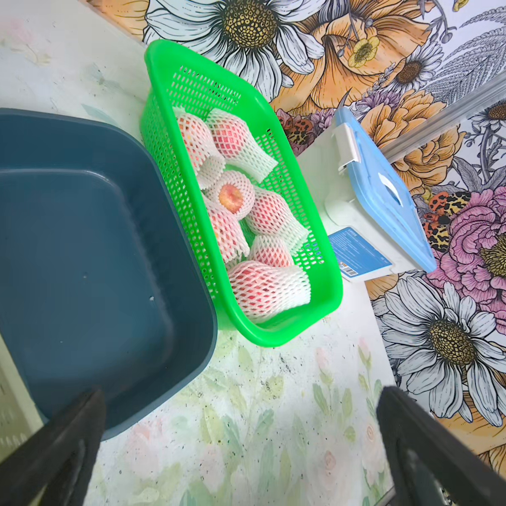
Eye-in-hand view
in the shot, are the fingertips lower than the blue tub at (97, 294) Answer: Yes.
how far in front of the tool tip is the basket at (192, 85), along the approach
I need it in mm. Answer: 415 mm along the approach axis.
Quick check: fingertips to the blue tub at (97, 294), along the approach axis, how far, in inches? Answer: Still 6.4 in.
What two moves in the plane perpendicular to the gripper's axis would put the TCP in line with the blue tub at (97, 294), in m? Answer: Move 0.142 m to the left and 0.076 m down.
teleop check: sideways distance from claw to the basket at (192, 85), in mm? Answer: From here, 77 mm to the left.
